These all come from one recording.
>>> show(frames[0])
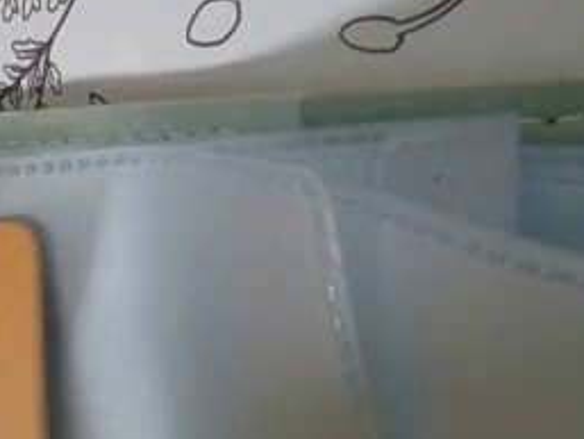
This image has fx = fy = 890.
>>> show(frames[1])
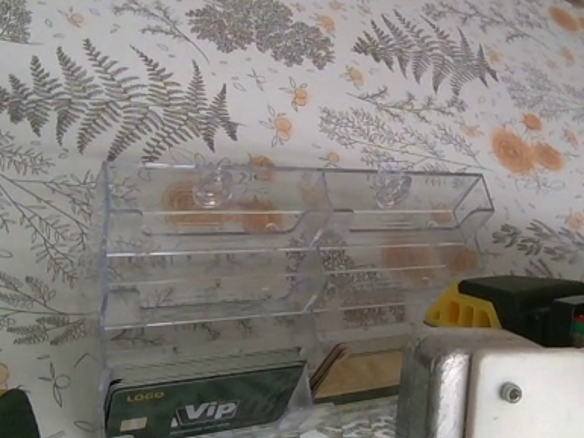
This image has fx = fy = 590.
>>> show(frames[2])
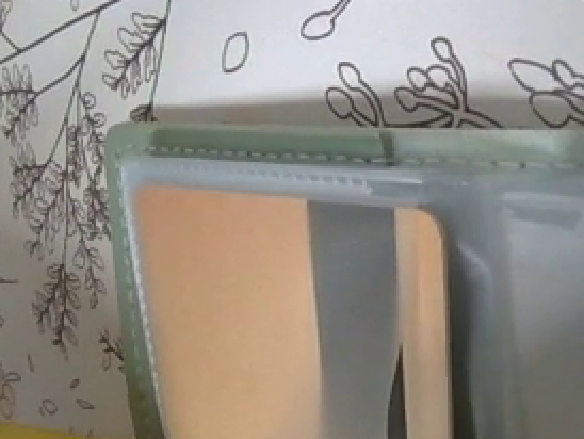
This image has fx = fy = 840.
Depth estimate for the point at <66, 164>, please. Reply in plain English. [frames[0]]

Approximately 92 millimetres.

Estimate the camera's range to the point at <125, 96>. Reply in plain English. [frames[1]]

That's 382 millimetres.

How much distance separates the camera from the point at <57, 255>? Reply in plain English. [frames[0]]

It's 94 millimetres away.

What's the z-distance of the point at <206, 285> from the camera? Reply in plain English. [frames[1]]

I'd estimate 337 millimetres.

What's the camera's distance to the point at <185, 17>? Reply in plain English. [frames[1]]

Somewhere near 438 millimetres.

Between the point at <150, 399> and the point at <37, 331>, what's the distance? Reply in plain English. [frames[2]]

~39 millimetres

